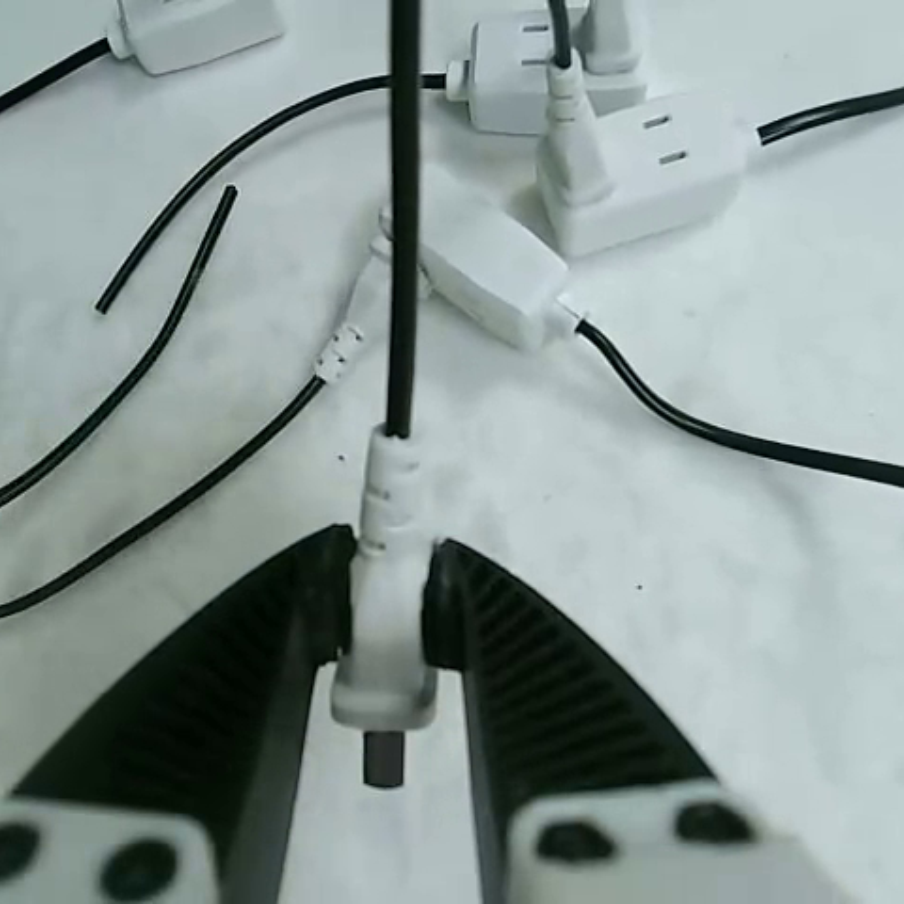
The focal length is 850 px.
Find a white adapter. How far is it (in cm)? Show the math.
Position in the image: (172, 36)
Edges: (108, 37), (274, 37)
Size in the image = 274 - 108 = 166 px
True size ≈ 5.2 cm
Distance = focal length × true size / size in the image = 850 × 5.2 / 166 = 26.6 cm
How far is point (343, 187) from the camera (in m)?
0.25
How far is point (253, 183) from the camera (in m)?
0.26
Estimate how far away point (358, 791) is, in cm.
19.3
